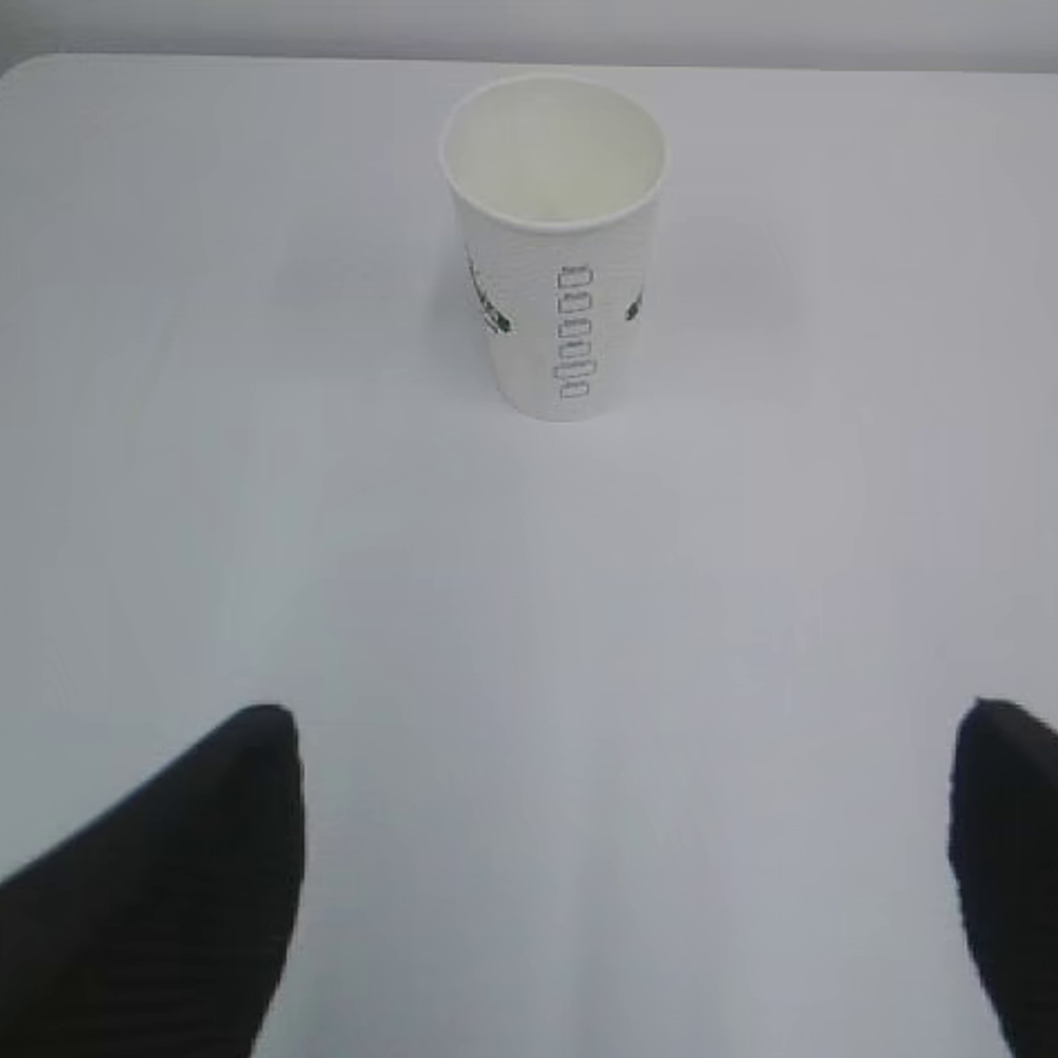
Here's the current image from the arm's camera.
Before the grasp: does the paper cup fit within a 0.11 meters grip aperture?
Yes.
